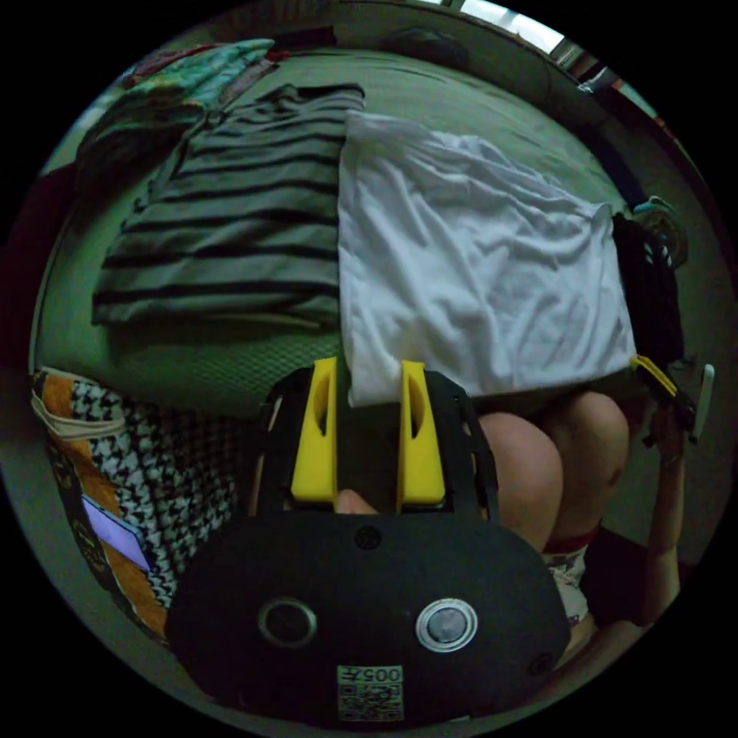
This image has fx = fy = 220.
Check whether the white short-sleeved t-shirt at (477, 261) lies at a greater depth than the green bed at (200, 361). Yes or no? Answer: yes
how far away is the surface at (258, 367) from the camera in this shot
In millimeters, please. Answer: Roughly 201mm.
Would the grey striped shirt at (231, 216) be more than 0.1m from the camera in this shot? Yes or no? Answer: yes
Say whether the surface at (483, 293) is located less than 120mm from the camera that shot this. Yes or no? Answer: no
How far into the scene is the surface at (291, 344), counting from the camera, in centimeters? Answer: 20.2cm, roughly.
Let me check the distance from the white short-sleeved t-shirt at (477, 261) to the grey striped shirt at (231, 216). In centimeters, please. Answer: Best guess: 28.0cm.
